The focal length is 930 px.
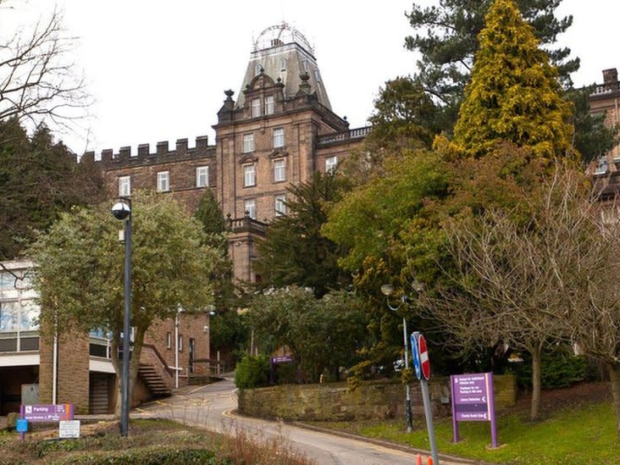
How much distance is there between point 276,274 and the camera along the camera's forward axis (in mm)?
41693

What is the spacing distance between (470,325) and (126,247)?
906 cm

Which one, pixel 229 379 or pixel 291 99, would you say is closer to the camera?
pixel 229 379

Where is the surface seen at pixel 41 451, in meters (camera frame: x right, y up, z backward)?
(-5.47, -4.48, -18.83)

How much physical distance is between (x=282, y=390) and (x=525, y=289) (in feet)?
41.6

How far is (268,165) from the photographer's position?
7836 cm

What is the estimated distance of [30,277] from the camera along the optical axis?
98.9 ft

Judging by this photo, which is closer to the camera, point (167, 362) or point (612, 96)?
point (167, 362)

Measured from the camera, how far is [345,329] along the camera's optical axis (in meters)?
33.1

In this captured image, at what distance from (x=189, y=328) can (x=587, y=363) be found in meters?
22.7

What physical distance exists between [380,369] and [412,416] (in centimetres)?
444

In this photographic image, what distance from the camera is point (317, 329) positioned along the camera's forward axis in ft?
109

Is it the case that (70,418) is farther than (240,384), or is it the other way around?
(240,384)

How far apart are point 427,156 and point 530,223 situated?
509 cm

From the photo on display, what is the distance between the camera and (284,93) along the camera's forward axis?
79.7m

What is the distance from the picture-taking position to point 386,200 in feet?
97.8

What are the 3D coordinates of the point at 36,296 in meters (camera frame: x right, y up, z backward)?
(-10.16, -2.36, -34.32)

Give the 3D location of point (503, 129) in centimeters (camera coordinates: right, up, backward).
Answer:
(623, 333, -3034)

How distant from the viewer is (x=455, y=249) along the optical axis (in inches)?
1028

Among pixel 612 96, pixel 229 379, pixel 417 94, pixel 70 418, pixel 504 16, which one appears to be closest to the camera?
pixel 70 418

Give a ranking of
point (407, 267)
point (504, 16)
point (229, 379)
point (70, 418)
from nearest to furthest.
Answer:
point (70, 418) < point (407, 267) < point (504, 16) < point (229, 379)

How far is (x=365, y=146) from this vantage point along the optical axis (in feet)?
147

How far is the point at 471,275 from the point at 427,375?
1129 cm
